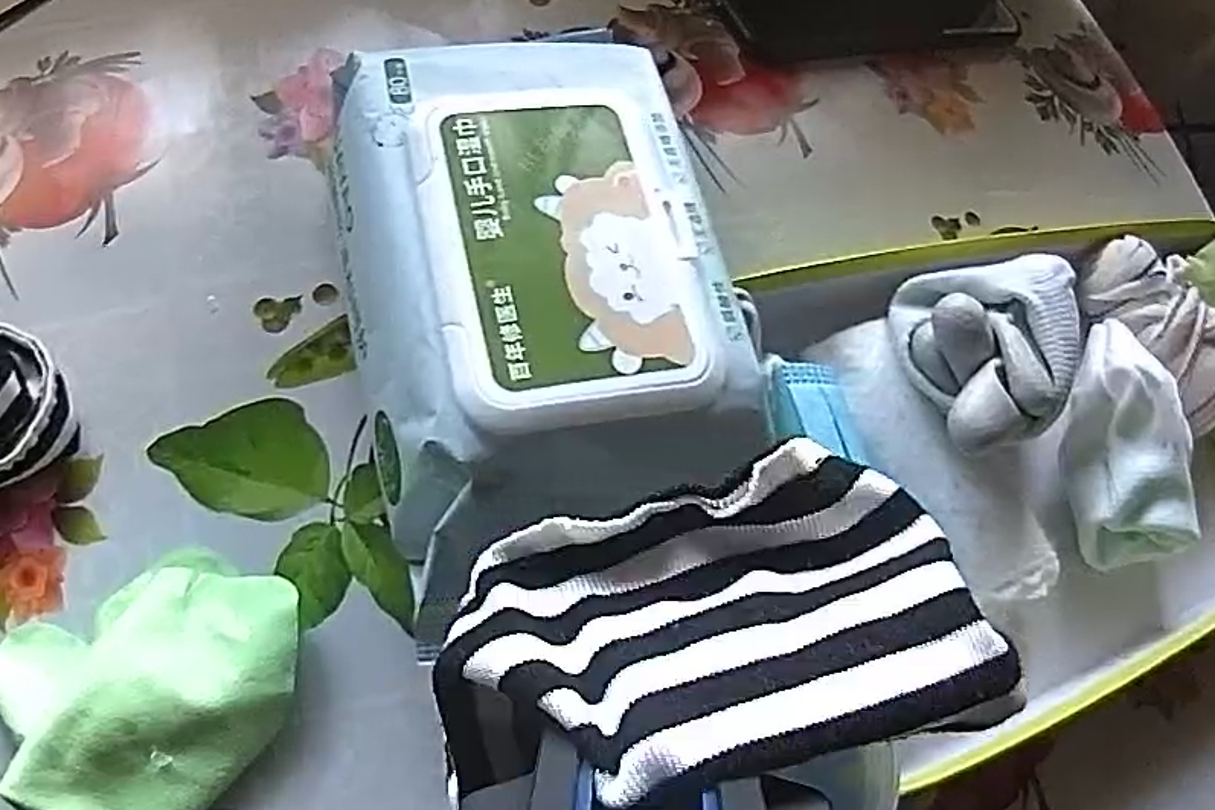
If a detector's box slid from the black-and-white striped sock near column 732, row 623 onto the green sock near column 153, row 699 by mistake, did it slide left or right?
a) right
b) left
b

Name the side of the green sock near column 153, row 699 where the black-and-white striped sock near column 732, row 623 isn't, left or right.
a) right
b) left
b

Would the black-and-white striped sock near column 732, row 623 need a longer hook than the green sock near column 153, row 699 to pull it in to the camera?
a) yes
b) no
b

